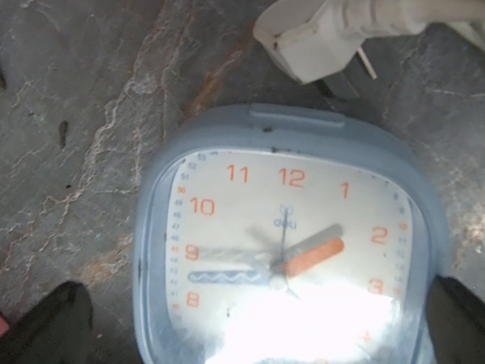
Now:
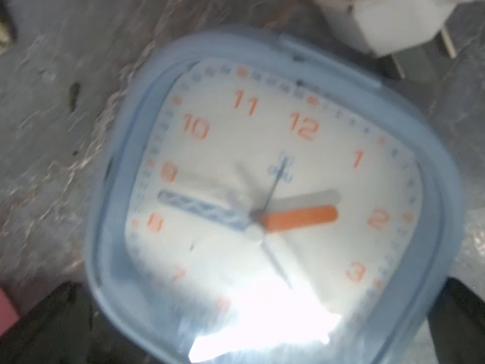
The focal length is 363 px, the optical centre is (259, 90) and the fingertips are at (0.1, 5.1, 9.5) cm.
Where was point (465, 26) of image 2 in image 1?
[406, 41]
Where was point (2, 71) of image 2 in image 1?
out of view
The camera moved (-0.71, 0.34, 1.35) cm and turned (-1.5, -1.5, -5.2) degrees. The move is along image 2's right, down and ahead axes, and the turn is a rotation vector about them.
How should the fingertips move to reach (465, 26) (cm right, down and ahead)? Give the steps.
Same point in image 1: (406, 41)
Lens distortion: small
Without the rotation = (406, 41) rotated by (1.5, 1.5, 5.2) degrees = (422, 45)
Parallax in x = 422 - 465 = -43 px
Pixels from centre = 422 - 259 = 163 px
Depth = (focal length * move right - pixels from centre * move ahead) / parallax = (363 * (-0.71) - 163 * 1.35) / (-43) = (-257.73 - 220.05) / (-43) = -477.78 / (-43) = 11.1 cm
Right of the camera: about 6.3 cm
Down from the camera: about -1.8 cm
From the fingertips = (right, down, depth) - fingertips = (6.3, -1.8, 11.1) - (0.1, 5.1, 9.5) = (6.2, -6.9, 1.6) cm
Between the fingers? no
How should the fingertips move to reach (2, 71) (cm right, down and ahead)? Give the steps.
Same point in image 1: out of view, so can't triangulate
Estimated depth: about 14.3 cm
Right of the camera = (x - centre x) * depth / focal length = (2 - 259) * 14.3 / 363 = -10.1 cm
Down from the camera = (y - centre y) * depth / focal length = (71 - 90) * 14.3 / 363 = -0.7 cm
From the fingertips = (right, down, depth) - fingertips = (-10.1, -0.7, 14.3) - (0.1, 5.1, 9.5) = (-10.2, -5.8, 4.8) cm
Between the fingers? no
